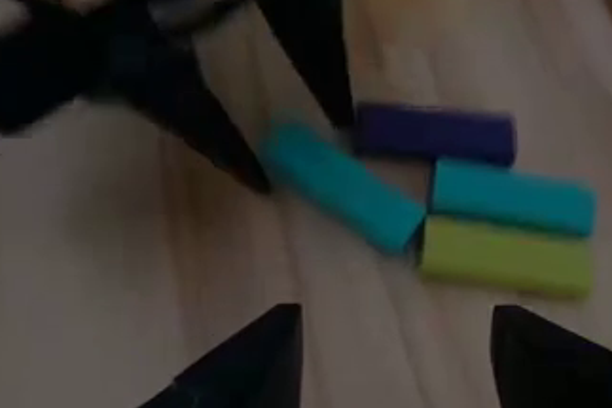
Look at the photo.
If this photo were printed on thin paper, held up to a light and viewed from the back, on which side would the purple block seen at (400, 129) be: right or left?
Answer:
left
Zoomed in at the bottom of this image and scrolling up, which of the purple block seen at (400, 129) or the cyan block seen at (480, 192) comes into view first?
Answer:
the cyan block
